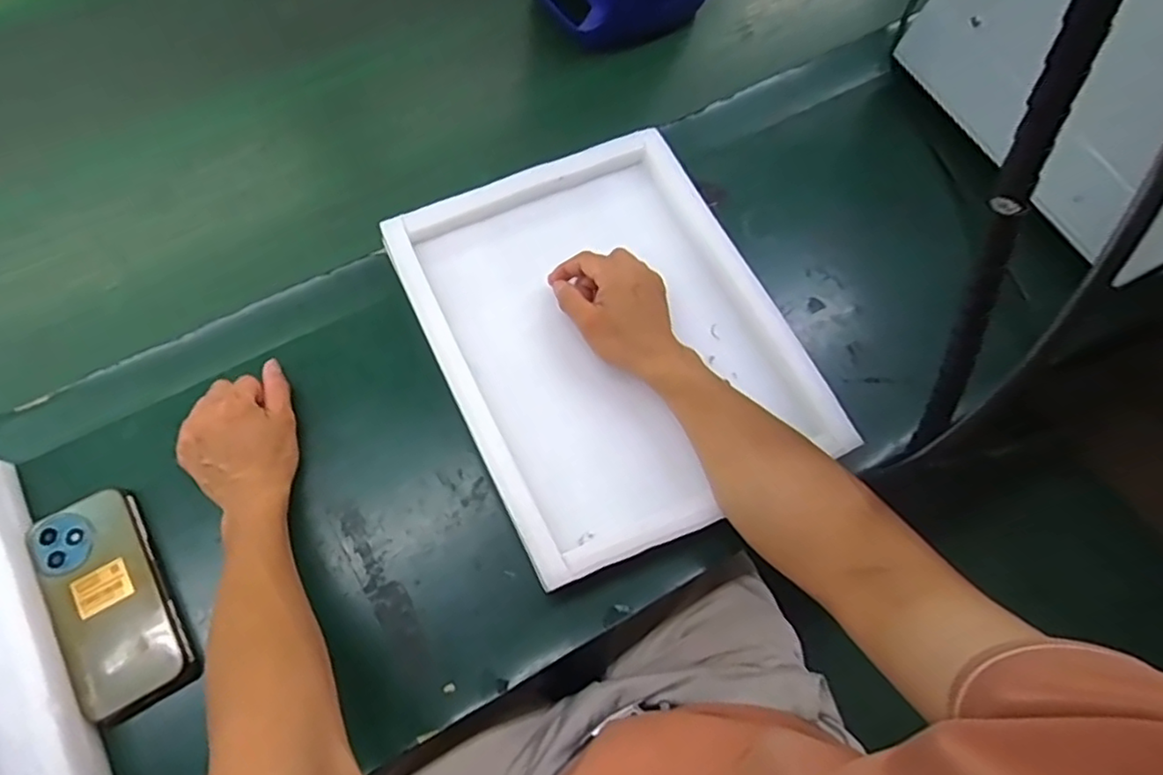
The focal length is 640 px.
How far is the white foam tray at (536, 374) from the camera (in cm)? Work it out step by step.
Endpoints: (538, 165), (708, 526)
Physical size ≈ 35.6 cm
Size in the image = √((708 - 538)² + (526 - 165)²) = 399 px
Depth = focal length × physical size / size in the image = 640 × 35.6 / 399 = 57.1 cm
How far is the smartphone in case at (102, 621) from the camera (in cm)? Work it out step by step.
Endpoints: (71, 505), (146, 704)
Physical size ≈ 16.2 cm
Size in the image = √((146 - 71)² + (704 - 505)²) = 213 px
Depth = focal length × physical size / size in the image = 640 × 16.2 / 213 = 48.7 cm
